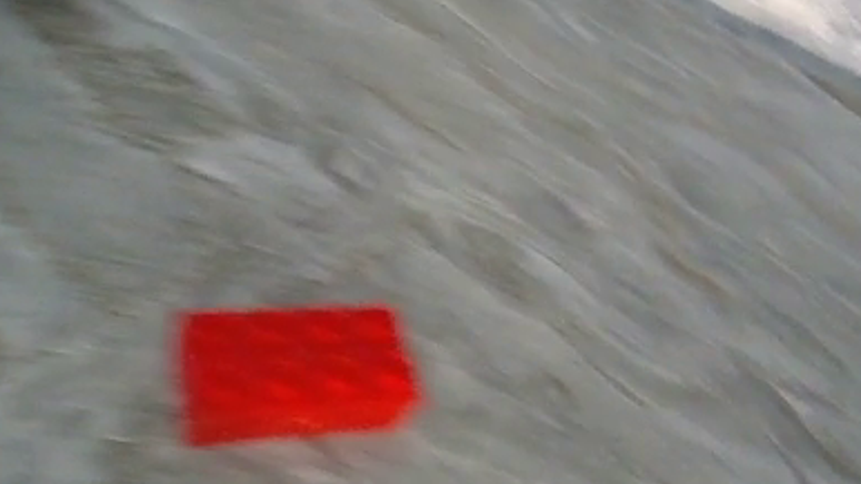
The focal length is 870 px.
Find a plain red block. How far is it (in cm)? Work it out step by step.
Location: (291, 373)
Endpoints: (179, 379), (415, 371)
Span in the image = sqrt((415 - 179)^2 + (379 - 371)^2) = 236 px
True span ≈ 6.3 cm
Depth = focal length * true span / span in the image = 870 * 6.3 / 236 = 23.2 cm
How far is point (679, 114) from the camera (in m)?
0.39
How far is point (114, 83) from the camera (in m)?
0.30
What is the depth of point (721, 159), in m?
0.38
